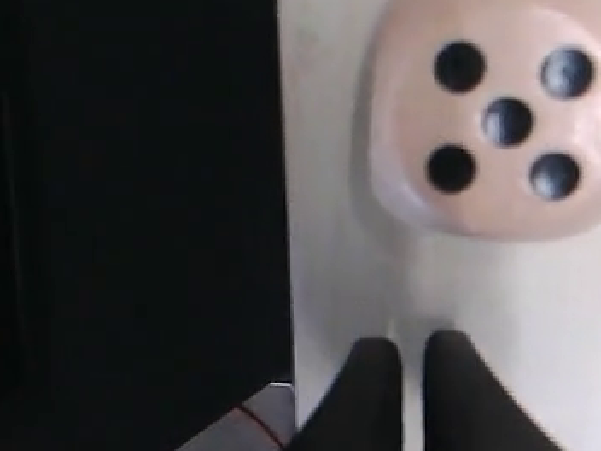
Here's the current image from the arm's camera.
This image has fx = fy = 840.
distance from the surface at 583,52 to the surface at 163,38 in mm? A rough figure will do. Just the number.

210

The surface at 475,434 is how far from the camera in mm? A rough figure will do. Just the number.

86

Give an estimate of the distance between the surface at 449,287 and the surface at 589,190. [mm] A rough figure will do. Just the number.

38

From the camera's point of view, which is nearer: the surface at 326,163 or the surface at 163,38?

surface at 326,163

